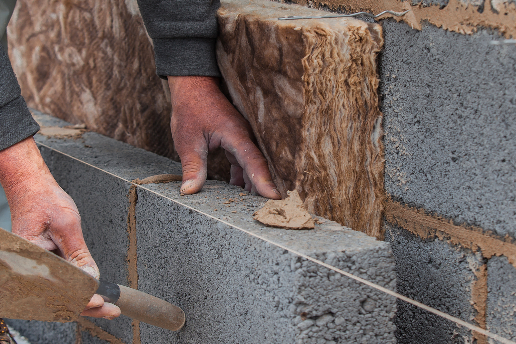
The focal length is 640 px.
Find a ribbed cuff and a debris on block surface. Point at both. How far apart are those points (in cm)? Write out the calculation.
Ribbed cuff: pixel (185, 57), depth ≈ 96.2 cm
Debris on block surface: pixel (286, 213), depth ≈ 76.7 cm
Difference in the image plane ≈ 26.3 cm
Depth difference = 96.2 - 76.7 = 19.5 cm
Total distance = √(difference in the image plane² + depth difference²) = √(26.3² + 19.5²) = 32.7 cm
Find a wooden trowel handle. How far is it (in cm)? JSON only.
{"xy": [149, 309], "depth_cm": 82.0}
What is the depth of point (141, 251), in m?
0.96
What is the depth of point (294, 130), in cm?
82.2
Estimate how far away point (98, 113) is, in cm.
128.5
